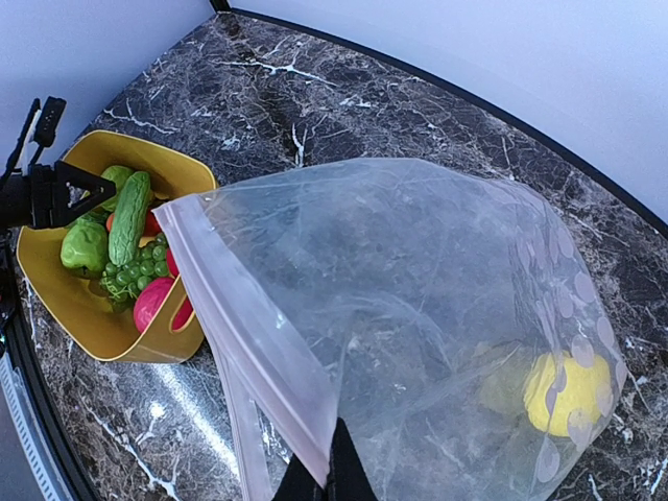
For the log: distance between the yellow lemon at <569, 391> and the surface at <583, 191>? Round it. Use a full sentence. -> Going straight from the yellow lemon at <569, 391> to the surface at <583, 191> covers 23 cm.
Less than 10 cm from the camera: is that where the yellow lemon at <569, 391> is? True or false? -> false
I'd like to know the distance between the surface at <453, 70> and the surface at <343, 487>. Round it. Use a full sentence. -> From the surface at <453, 70> to the surface at <343, 487> it is 50 cm.
Looking at this photo, is the surface at <177, 139> or the surface at <497, 264> farther from where the picture was taken? Use a full sentence. -> Checking the surface at <177, 139> against the surface at <497, 264>, the farther from the camera turns out to be the surface at <177, 139>.
I'd like the distance from the camera to the surface at <343, 487>. Round it. Use a full sentence. -> The surface at <343, 487> lies at roughly 6 cm from the camera.
